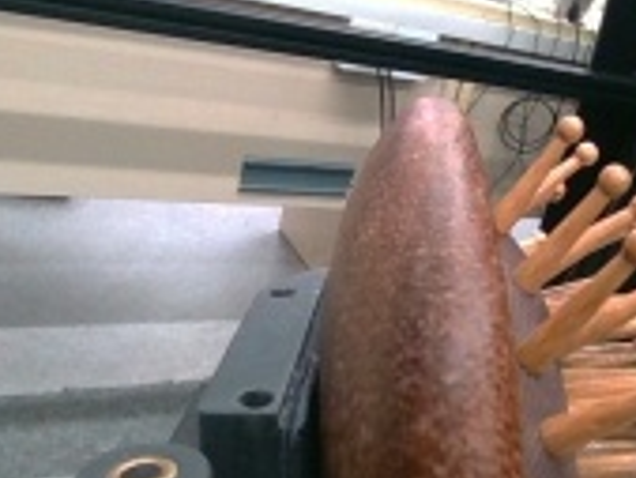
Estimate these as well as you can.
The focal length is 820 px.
What's the camera depth reading for the surface at (592, 31)? Round it.
~5 feet
Would you say the surface at (43, 118) or the surface at (468, 299) is farther from the camera?
the surface at (43, 118)
checking depth order, the surface at (171, 212) or the surface at (167, 20) nearer the camera?
the surface at (167, 20)
